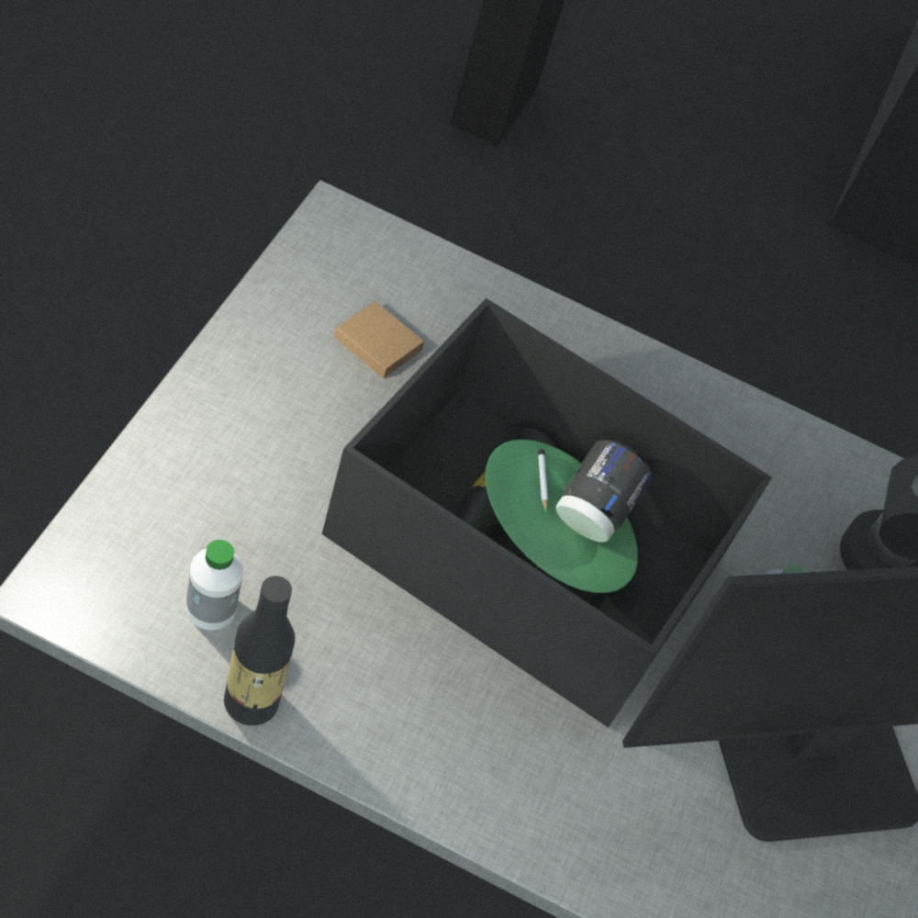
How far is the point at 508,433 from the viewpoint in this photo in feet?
6.621

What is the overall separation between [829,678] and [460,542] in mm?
412

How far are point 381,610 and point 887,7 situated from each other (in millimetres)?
2881

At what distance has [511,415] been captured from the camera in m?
2.016

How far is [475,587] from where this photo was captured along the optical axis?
176.9 cm

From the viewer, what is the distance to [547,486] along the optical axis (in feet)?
6.304

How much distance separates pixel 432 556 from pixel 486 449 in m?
0.258

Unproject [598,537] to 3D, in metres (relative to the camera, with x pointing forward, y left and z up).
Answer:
(1.869, -0.163, -0.092)

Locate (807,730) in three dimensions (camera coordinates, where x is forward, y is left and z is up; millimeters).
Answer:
(1726, -376, -293)

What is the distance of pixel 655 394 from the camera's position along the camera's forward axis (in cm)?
211.5

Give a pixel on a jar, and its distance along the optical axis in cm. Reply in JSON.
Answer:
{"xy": [604, 490], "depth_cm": 183.7}

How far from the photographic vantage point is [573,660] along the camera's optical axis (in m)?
1.754

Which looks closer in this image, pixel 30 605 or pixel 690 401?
pixel 30 605

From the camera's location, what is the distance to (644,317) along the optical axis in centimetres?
325.4

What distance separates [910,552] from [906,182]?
1.659 meters

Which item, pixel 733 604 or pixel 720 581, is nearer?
pixel 733 604

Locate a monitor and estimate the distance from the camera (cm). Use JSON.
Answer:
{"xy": [808, 687], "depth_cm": 163.2}

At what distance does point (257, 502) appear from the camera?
1.881 m

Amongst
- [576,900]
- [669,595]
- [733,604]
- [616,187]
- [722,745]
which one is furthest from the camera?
[616,187]
